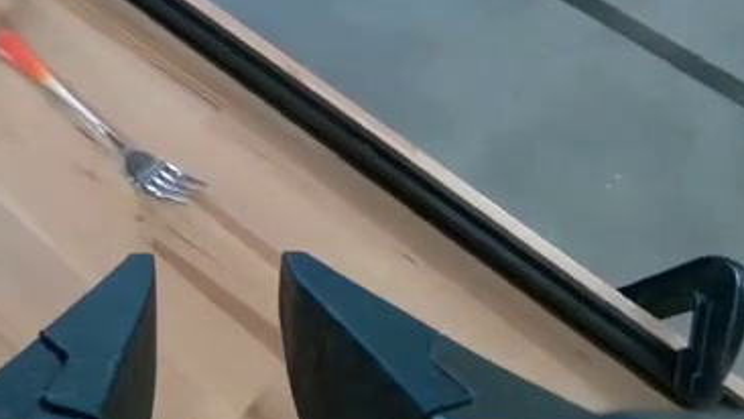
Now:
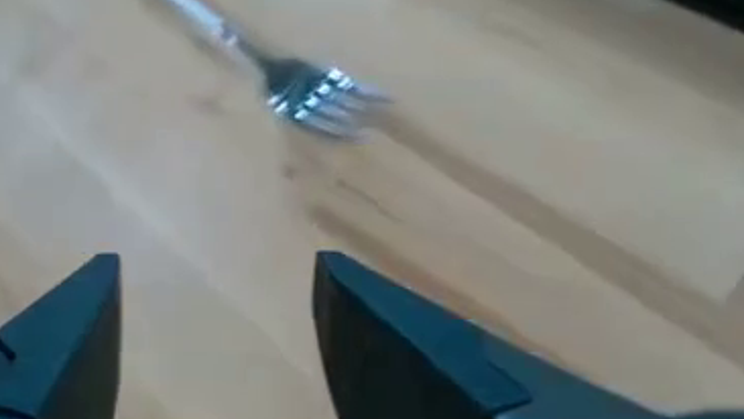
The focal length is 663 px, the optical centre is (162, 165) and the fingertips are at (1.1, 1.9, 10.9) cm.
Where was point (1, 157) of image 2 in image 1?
out of view
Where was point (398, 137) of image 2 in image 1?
[202, 206]
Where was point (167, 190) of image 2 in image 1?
[58, 222]
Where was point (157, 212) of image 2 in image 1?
[48, 233]
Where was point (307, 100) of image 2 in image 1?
[153, 178]
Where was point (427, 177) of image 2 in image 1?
[218, 230]
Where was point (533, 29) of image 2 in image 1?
[273, 155]
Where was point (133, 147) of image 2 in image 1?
[34, 193]
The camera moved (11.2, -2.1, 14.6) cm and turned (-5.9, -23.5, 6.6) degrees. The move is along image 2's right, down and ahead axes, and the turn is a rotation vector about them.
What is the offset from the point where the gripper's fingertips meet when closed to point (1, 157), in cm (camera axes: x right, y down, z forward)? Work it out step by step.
Same point in image 1: out of view, so can't triangulate
Estimated depth ≈ 32.3 cm
Right of the camera = (x - centre x) · depth / focal length = (1 - 162) · 32.3 / 663 = -7.8 cm
Down from the camera = (y - centre y) · depth / focal length = (157 - 165) · 32.3 / 663 = -0.4 cm
From the fingertips = (right, down, depth) - fingertips = (-7.8, -0.4, 32.3) - (1.1, 1.9, 10.9) = (-8.9, -2.3, 21.4) cm
Between the fingers? no
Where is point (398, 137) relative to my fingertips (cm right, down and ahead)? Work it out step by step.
Same point in image 1: (202, 206)
Lens distortion: small
With the camera's turn undone = (202, 206) rotated by (5.9, 23.5, -6.6) degrees = (500, 115)
Shift in x = 500 - 398 = 102 px
Pixels from centre = 500 - 162 = 338 px
Depth = (focal length · move right - pixels from centre · move ahead) / shift = (663 · 11.2 - 338 · 14.6) / 102 = (7425.6 - 4934.8) / 102 = 2490.8 / 102 = 24.4 cm
Right of the camera = (x - centre x) · depth / focal length = (398 - 162) · 24.4 / 663 = 8.7 cm
Down from the camera = (y - centre y) · depth / focal length = (137 - 165) · 24.4 / 663 = -1.0 cm
From the fingertips = (right, down, depth) - fingertips = (8.7, -1.0, 24.4) - (1.1, 1.9, 10.9) = (7.6, -2.9, 13.5) cm
Between the fingers? no
